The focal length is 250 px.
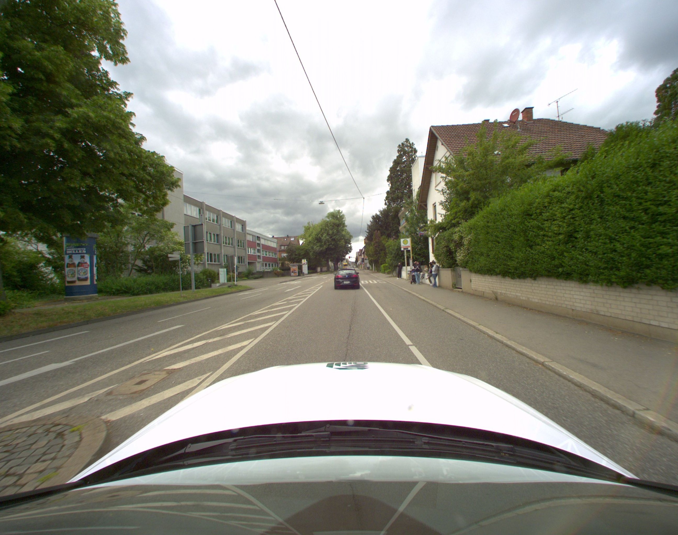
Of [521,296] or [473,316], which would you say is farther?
[521,296]

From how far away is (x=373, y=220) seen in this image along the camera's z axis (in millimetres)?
55975

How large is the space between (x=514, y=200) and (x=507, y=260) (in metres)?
1.70

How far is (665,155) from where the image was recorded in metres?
3.66

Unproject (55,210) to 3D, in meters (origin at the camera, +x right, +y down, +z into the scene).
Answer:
(-11.58, -2.22, 10.19)

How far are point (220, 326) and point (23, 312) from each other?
8602 mm

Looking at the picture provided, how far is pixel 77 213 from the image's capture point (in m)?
10.7

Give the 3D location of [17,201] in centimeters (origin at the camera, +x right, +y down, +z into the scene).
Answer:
(-1057, -206, 822)

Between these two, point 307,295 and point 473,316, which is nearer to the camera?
point 473,316

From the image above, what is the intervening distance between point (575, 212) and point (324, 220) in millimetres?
65865

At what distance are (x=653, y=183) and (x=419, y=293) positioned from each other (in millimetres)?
8800

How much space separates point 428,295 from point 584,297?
232 inches

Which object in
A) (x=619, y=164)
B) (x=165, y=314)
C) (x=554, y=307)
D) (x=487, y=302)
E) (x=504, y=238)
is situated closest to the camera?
(x=619, y=164)

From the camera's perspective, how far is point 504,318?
6088 millimetres

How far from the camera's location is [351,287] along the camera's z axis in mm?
16996

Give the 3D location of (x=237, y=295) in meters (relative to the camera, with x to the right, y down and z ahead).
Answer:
(-6.83, 1.86, 16.24)

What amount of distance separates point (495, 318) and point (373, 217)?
50.7 m

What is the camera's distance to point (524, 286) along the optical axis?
738cm

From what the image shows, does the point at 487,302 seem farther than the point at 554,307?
Yes

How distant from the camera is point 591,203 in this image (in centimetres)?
476

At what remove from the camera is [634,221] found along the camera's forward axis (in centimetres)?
397

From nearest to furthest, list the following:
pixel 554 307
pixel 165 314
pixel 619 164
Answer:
pixel 619 164
pixel 554 307
pixel 165 314

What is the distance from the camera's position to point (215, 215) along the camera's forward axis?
1653 inches
